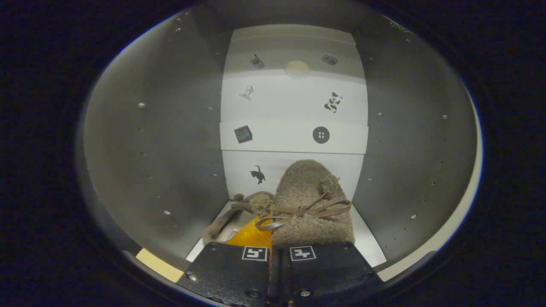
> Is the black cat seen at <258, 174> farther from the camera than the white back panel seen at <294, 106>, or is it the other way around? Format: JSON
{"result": "black cat"}
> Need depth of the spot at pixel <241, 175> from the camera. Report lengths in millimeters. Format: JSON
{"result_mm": 310}
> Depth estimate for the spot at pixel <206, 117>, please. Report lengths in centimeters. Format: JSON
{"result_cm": 22.8}
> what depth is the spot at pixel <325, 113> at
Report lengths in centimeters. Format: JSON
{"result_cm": 26.2}
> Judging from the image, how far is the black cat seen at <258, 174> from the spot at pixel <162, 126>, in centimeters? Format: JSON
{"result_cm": 22.7}
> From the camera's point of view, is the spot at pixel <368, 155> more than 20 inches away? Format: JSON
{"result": false}
